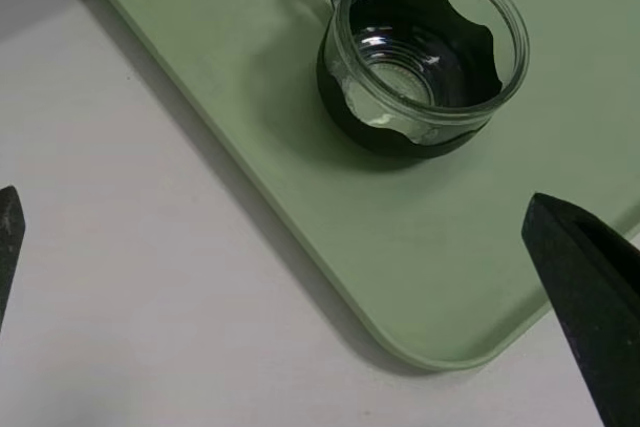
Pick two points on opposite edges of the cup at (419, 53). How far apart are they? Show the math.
True size: about 7.7 cm
Edges: (324, 42), (527, 67)
Size in the image = sqrt((527 - 324)^2 + (67 - 42)^2) = 205 px
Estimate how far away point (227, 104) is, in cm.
28.8
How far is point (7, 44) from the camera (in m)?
0.287
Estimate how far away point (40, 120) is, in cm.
27.6
